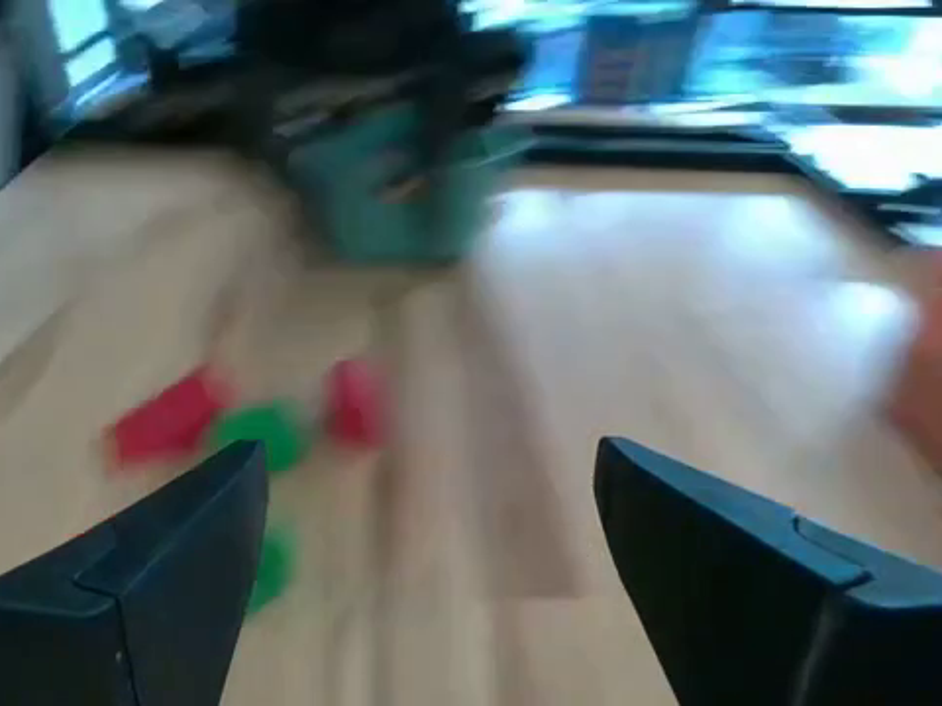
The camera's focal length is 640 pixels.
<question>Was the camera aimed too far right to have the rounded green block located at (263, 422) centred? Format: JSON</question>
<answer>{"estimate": "yes"}</answer>
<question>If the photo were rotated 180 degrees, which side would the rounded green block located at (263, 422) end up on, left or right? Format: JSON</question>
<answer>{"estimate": "right"}</answer>
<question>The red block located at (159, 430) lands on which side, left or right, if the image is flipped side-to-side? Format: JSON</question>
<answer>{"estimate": "right"}</answer>
